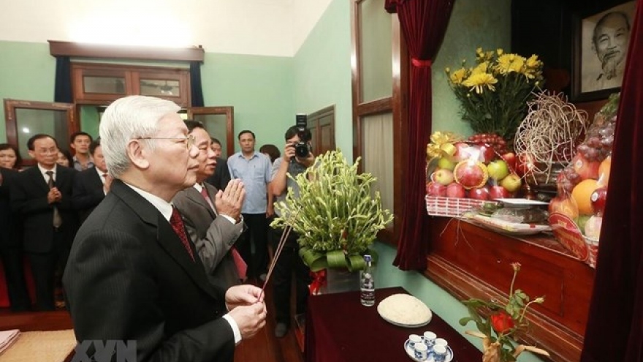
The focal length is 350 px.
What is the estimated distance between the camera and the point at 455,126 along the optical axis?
171cm

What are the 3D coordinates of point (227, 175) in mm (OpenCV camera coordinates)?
(-1045, -65, 3867)

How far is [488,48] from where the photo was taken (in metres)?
1.73

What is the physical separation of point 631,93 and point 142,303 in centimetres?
107

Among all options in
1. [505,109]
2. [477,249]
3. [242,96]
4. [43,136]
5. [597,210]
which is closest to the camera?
[597,210]

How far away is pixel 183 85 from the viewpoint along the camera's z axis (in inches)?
189

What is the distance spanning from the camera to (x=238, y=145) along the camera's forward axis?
4.96m

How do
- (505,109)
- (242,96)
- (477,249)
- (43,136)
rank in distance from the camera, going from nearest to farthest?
(477,249) < (505,109) < (43,136) < (242,96)

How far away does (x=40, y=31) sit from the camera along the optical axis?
436cm

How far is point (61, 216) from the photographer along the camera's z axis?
10.3 ft

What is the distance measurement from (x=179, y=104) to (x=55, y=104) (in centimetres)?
140

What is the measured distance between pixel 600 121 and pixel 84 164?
454cm

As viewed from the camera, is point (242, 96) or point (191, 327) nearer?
point (191, 327)

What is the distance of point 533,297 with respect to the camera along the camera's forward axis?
1042mm

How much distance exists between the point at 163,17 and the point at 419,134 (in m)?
4.58

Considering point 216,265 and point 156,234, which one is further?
point 216,265

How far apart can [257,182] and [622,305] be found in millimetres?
3559

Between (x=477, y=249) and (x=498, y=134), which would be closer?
(x=477, y=249)

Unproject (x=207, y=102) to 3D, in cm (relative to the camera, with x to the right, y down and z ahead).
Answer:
(-159, -111, 487)

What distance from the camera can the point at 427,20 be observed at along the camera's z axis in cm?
138

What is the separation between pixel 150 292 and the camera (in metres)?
0.80

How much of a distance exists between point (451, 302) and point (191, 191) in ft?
3.86

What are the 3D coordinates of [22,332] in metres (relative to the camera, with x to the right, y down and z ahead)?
(-1.03, 0.52, 1.19)
